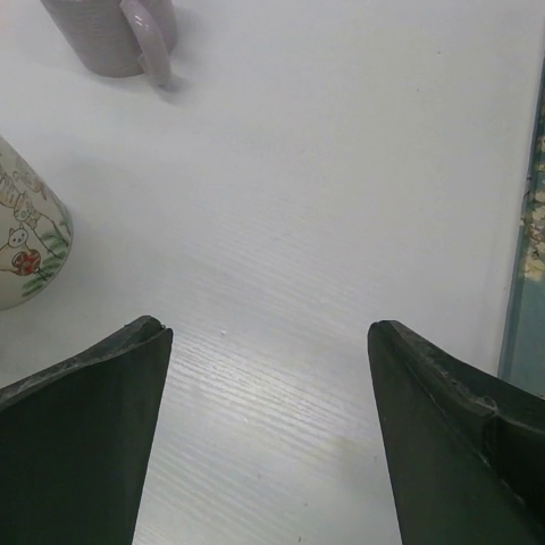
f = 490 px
Stitching this image onto the left end of a panorama, would the lilac mug seen at x=120, y=33 sit nearer the stitch line than the far edge? Format: JSON -> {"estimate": "no"}
Which way should the lilac mug seen at x=120, y=33 slide to reach the farther side edge of the photo, left or right? Format: JSON -> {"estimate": "right"}
